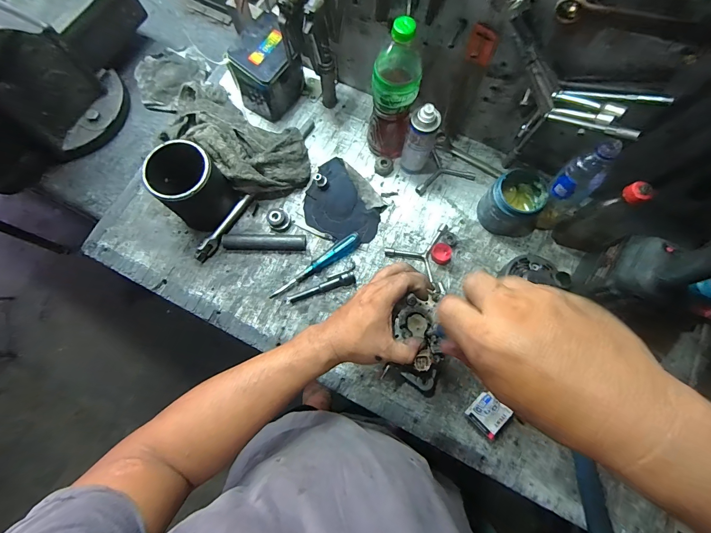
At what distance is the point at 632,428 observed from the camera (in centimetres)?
17.8

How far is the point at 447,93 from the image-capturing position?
658mm

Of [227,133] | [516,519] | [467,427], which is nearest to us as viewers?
[467,427]

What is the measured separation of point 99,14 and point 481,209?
86.2 centimetres

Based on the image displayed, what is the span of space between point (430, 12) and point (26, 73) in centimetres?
70.5

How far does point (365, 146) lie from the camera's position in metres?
0.727

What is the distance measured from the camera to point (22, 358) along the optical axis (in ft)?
4.604

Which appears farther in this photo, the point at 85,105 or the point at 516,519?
the point at 516,519

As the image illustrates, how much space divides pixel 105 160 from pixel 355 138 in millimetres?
551

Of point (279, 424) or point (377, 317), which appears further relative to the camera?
point (279, 424)

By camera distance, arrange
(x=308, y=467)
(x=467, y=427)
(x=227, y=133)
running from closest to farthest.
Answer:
(x=308, y=467)
(x=467, y=427)
(x=227, y=133)

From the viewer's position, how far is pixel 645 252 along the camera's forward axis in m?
0.502

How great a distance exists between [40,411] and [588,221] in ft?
6.442

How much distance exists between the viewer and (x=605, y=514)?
1.791 feet

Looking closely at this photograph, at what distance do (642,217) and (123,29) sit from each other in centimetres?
113.8

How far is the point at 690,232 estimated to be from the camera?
1.951ft

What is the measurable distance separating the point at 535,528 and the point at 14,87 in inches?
78.94

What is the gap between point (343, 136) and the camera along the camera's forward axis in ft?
2.405

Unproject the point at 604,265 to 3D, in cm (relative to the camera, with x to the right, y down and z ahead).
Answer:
(41.0, -0.1, 55.8)

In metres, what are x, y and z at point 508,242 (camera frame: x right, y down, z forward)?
(0.303, -0.048, 0.675)

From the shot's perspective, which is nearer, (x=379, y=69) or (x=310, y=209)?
(x=379, y=69)

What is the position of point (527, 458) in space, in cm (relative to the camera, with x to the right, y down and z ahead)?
(29.1, 32.5, 57.5)

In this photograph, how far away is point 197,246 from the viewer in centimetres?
65.0
